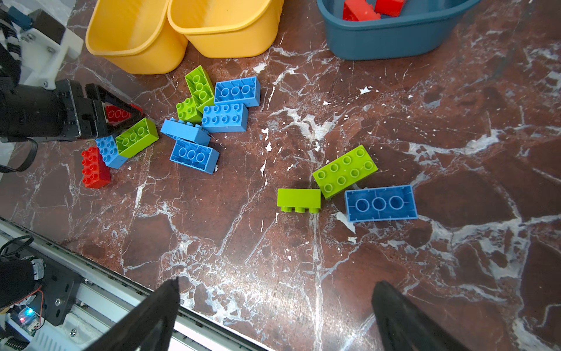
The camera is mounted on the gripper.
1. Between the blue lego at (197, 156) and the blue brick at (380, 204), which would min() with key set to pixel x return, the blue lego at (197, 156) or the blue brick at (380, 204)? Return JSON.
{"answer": "the blue lego"}
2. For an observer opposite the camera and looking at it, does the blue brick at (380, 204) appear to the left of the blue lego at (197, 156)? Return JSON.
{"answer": "yes"}
